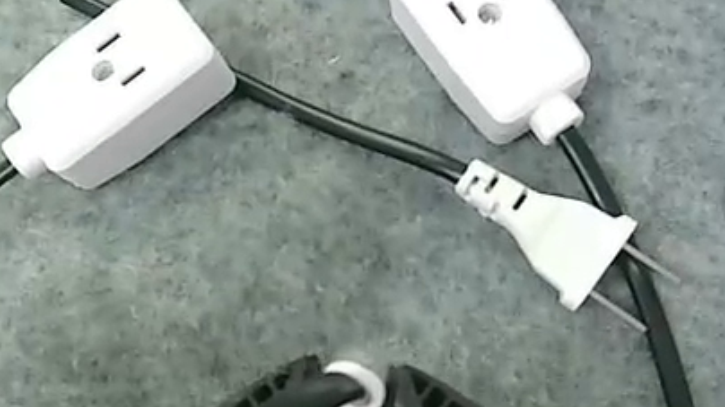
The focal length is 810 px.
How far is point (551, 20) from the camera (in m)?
0.189
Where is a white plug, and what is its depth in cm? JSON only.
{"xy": [140, 74], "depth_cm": 18.9}
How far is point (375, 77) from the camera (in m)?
0.210
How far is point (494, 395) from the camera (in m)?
0.182
